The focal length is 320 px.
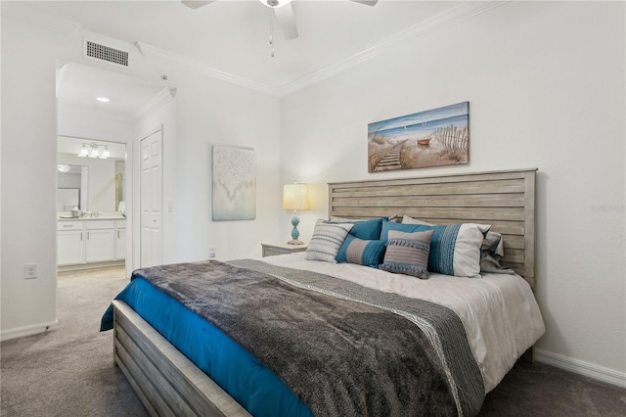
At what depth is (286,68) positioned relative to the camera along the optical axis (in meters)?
3.88

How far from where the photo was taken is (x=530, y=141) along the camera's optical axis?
236cm

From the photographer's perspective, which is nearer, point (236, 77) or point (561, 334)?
point (561, 334)

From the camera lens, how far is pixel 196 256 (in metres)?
3.80

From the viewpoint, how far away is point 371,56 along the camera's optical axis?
3.40m

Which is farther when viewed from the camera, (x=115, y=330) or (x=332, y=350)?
(x=115, y=330)

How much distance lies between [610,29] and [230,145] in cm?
363

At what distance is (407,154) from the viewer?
3061 millimetres

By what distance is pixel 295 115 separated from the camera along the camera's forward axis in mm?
4355

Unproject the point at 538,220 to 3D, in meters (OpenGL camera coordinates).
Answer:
(1.63, -0.09, -2.31)

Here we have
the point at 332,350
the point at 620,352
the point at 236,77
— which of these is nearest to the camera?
the point at 332,350

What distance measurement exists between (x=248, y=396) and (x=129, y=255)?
4.75 m

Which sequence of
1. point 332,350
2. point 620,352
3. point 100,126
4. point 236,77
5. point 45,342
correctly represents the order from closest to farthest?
point 332,350, point 620,352, point 45,342, point 236,77, point 100,126

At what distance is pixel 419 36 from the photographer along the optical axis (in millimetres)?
2996

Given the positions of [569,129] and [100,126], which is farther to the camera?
[100,126]

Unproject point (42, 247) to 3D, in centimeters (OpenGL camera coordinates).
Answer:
(-242, -35, -285)

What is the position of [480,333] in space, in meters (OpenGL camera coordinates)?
(0.82, -0.61, -1.56)

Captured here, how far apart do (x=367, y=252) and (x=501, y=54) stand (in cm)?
187

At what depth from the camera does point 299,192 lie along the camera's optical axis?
156 inches

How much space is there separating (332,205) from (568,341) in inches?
94.3

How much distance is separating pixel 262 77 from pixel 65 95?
2.59 metres

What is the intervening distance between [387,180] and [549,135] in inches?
52.3

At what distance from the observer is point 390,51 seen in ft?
10.6
